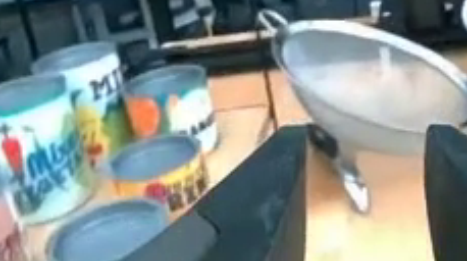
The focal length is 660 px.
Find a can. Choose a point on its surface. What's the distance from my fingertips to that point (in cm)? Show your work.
Where the fingertips would meet: pixel (362, 150), depth ≈ 11.0 cm
Can: pixel (166, 92), depth ≈ 47.7 cm
Forward = object depth − fingertip depth = 47.7 − 11.0 = 36.7 cm
Right of the fingertips ≈ -10.8 cm
Down from the fingertips ≈ 2.2 cm
Straight-line distance = √(forward² + right² + down²) = √(36.7² + (-10.8)² + 2.2²) = 38.3 cm
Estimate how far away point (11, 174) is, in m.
0.424
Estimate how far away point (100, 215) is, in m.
0.371
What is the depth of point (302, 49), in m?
0.567
